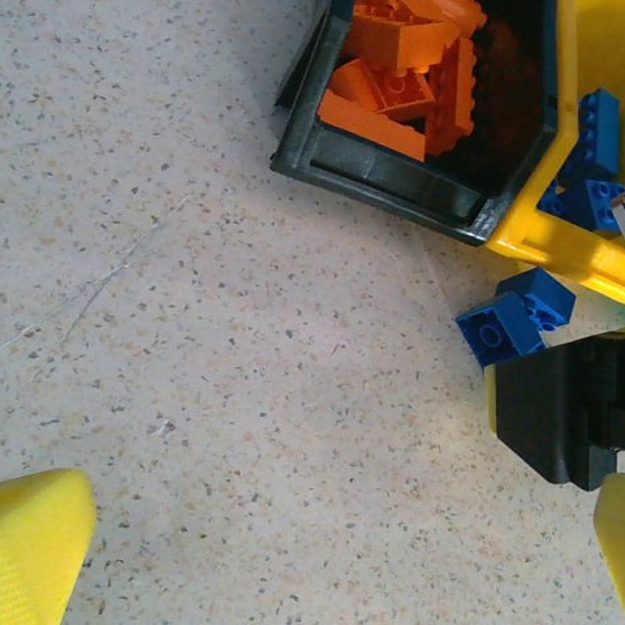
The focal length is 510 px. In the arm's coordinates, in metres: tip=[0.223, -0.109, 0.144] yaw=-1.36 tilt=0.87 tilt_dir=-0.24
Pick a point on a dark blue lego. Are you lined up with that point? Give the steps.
Dark blue lego: pixel (548, 300)
Where the gripper would land if lowered vertically: (197, 475)
Gap right in the image ≈ 0.175 m
Gap up in the image ≈ 0.091 m
Image right, in the arm's axes = (cos(yaw), sin(yaw)) = (cos(-1.36), sin(-1.36)) = (0.209, -0.978)
Image up, in the arm's axes = (-sin(yaw), cos(yaw)) = (0.978, 0.209)
Move = gap right × image right + gap up × image up = 0.175 × (0.209, -0.978) + 0.091 × (0.978, 0.209) = (0.126, -0.152) m
New position = tip + move = (0.223, -0.109) + (0.126, -0.152) = (0.349, -0.261) m
Distance to move = √(0.126² + (-0.152)²) = 0.197 m
Lined up (within 0.02 m)? 0.197 ≥ 0.02, so no
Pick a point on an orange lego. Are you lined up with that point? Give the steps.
Orange lego: pixel (449, 123)
Where the gripper would land if lowered vertically: (197, 475)
Gap right in the image ≈ 0.117 m
Gap up in the image ≈ 0.187 m
Image right, in the arm's axes = (cos(yaw), sin(yaw)) = (cos(-1.36), sin(-1.36)) = (0.209, -0.978)
Image up, in the arm's axes = (-sin(yaw), cos(yaw)) = (0.978, 0.209)
Move = gap right × image right + gap up × image up = 0.117 × (0.209, -0.978) + 0.187 × (0.978, 0.209) = (0.207, -0.075) m
New position = tip + move = (0.223, -0.109) + (0.207, -0.075) = (0.430, -0.184) m
Distance to move = √(0.207² + (-0.075)²) = 0.220 m
Lined up (within 0.02 m)? 0.220 ≥ 0.02, so no
